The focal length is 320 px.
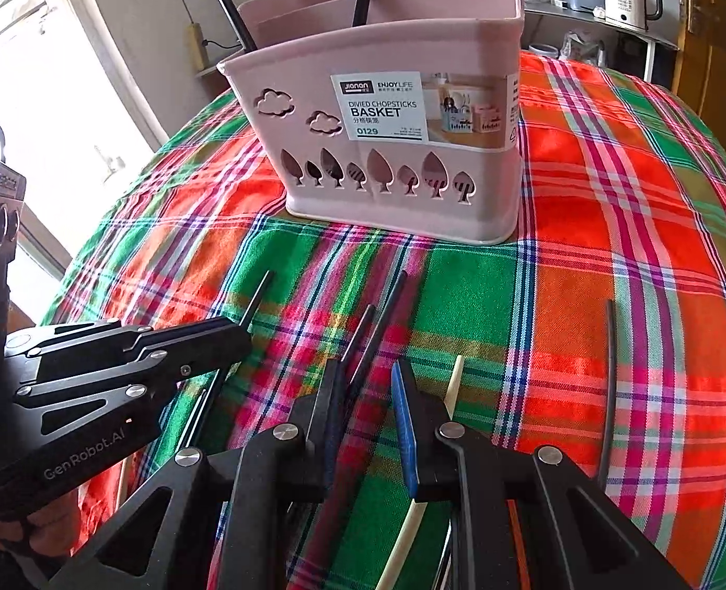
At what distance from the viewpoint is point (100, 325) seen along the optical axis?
125mm

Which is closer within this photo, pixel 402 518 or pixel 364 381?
pixel 402 518

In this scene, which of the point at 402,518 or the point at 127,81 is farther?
the point at 127,81

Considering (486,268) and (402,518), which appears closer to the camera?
(402,518)

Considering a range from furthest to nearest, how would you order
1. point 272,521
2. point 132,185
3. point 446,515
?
1. point 132,185
2. point 446,515
3. point 272,521

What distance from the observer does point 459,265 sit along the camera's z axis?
15.0 cm

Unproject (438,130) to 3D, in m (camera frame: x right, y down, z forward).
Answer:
(0.031, -0.067, 0.116)

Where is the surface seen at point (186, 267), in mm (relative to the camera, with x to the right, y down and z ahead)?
(-123, -19, 200)

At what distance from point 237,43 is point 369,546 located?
1.764 meters

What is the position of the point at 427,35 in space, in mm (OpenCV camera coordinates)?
(22, -87, 81)

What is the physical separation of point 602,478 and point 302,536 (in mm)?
118

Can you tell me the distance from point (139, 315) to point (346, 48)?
20.7cm

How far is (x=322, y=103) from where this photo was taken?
0.125 metres

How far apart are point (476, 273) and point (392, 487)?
10.1 cm

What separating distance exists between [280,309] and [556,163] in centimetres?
19.6

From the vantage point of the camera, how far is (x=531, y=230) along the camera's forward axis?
150 mm

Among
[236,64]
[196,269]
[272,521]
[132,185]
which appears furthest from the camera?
[132,185]

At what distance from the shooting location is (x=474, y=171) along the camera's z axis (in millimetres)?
127

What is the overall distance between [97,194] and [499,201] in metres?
3.986

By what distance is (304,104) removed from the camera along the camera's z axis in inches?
5.09

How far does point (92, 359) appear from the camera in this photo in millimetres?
109

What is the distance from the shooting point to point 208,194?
24.4 cm

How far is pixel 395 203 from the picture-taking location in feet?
0.538
